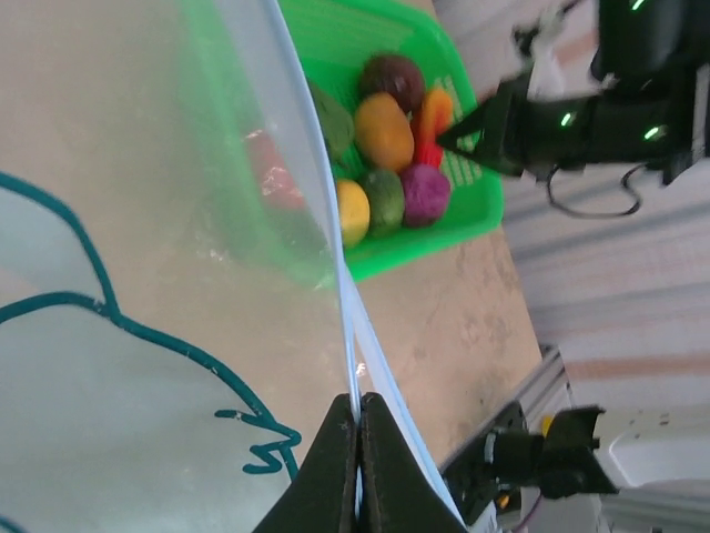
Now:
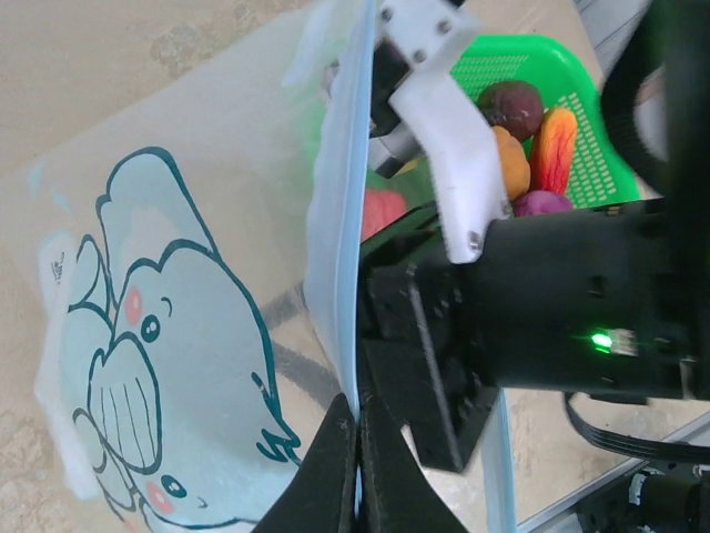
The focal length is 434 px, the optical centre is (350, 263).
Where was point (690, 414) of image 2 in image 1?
[519, 376]
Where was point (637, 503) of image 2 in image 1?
[491, 460]
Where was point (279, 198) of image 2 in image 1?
[141, 133]
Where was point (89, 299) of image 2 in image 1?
out of view
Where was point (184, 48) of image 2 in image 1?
out of view
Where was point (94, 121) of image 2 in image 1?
out of view
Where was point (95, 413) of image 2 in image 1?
out of view
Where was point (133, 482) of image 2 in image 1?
out of view
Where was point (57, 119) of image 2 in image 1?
out of view
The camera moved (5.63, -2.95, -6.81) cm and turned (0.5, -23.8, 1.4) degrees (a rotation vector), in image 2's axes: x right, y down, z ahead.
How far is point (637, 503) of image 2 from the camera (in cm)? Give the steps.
Match in image 1: (491, 460)
Lens distortion: small
With the camera's turn undone = (491, 460) rotated by (-0.5, 23.8, -1.4) degrees = (747, 514)
Shift in x = 747 - 637 = 110 px
Pixels from centre = 747 - 350 = 397 px
Depth = (focal length * move right - pixels from centre * move ahead) / shift = (434 * 5.63 - 397 * (-6.81)) / 110 = (2443.42 - (-2703.57)) / 110 = 5146.99 / 110 = 46.8 cm
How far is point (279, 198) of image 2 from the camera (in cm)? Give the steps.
Match in image 1: (141, 133)
Lens distortion: small
With the camera's turn undone = (141, 133) rotated by (-0.5, 23.8, -1.4) degrees = (333, 152)
Shift in x = 333 - 279 = 54 px
Pixels from centre = 333 - 350 = -17 px
Depth = (focal length * move right - pixels from centre * move ahead) / shift = (434 * 5.63 - (-17) * (-6.81)) / 54 = (2443.42 - 115.77) / 54 = 2327.65 / 54 = 43.1 cm
